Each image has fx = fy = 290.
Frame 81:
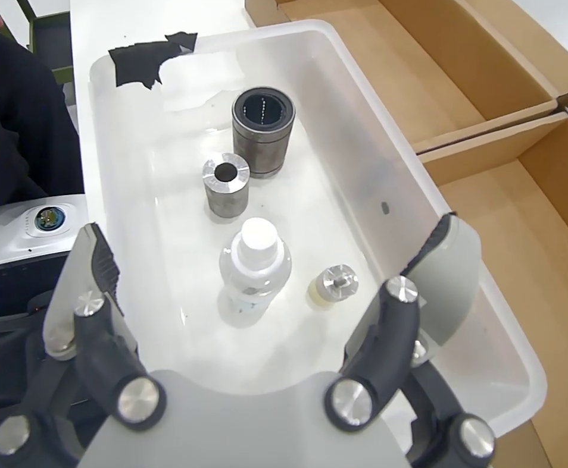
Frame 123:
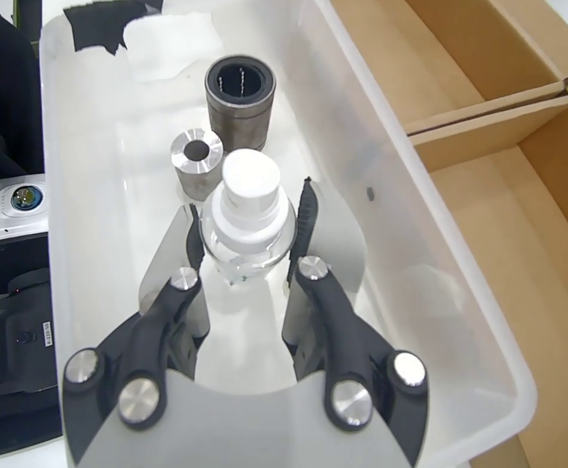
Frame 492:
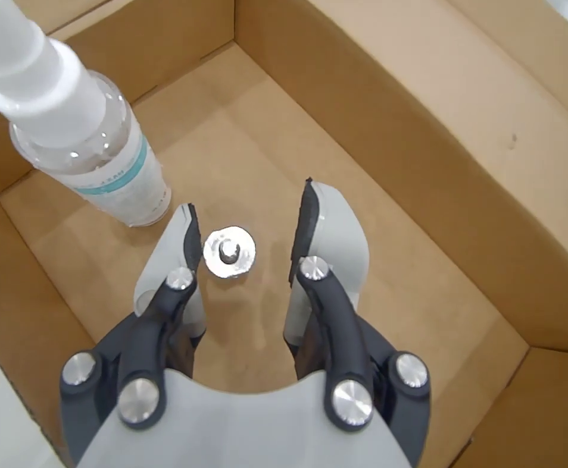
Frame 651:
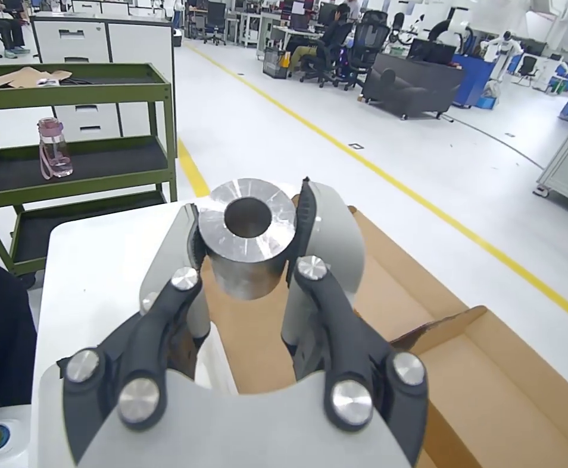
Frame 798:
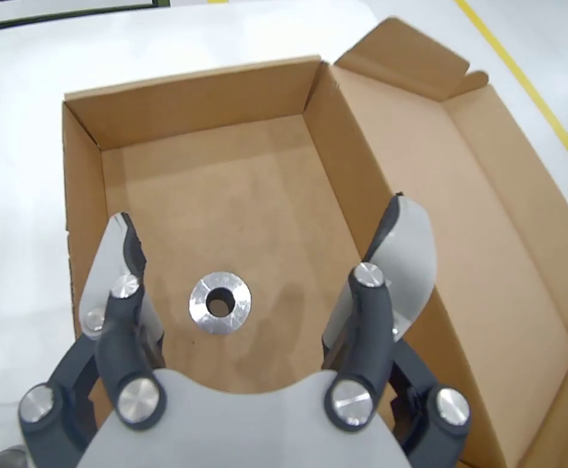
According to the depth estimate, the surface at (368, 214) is 229 millimeters from the camera.
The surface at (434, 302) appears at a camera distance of 190 millimeters.
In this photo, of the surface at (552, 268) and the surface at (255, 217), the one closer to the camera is the surface at (255, 217).
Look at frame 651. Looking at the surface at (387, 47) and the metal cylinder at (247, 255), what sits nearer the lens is the metal cylinder at (247, 255).
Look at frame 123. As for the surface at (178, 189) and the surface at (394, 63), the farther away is the surface at (394, 63).
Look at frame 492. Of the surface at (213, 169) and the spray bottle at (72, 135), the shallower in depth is the spray bottle at (72, 135).
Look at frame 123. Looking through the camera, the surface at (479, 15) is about 277 millimeters away.
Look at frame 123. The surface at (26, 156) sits 489 millimeters from the camera.
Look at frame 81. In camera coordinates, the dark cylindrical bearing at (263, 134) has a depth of 210 millimeters.
